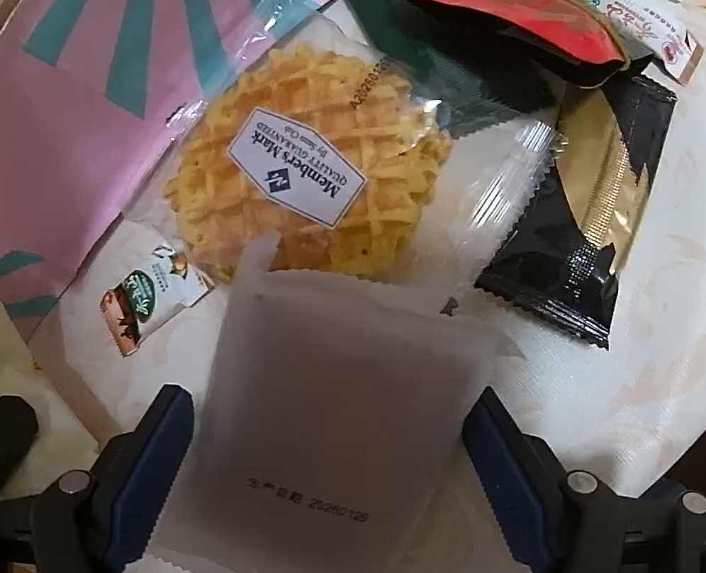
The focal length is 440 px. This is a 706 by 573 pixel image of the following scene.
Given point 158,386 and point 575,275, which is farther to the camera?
point 158,386

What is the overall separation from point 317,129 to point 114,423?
0.14m

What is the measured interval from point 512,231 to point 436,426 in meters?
0.06

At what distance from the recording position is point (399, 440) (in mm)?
97

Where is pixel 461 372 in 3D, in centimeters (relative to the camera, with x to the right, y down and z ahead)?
(2.6, 2.0, 9.9)

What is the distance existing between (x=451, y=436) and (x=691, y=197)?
108 mm

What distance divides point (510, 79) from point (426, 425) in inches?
4.44

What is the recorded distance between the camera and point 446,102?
132 mm

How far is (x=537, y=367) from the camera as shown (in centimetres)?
11.6

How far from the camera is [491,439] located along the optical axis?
0.09m

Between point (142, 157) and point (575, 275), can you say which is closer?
point (575, 275)

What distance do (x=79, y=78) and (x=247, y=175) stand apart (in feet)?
0.23

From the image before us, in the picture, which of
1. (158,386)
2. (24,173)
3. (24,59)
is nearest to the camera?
(24,59)

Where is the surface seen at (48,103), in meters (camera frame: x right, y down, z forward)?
(-0.100, -0.061, 0.109)

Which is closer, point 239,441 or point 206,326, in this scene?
point 239,441

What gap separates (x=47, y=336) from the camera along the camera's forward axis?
0.18 meters

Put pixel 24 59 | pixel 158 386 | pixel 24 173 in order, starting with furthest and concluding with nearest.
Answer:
pixel 158 386 > pixel 24 173 > pixel 24 59

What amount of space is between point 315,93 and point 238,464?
10.5 cm

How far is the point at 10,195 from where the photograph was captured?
0.386 ft

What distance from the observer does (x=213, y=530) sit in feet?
0.32

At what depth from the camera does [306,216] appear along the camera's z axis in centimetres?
12.1

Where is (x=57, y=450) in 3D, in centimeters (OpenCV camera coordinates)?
(-10.4, 5.9, 12.0)

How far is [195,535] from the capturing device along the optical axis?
99mm
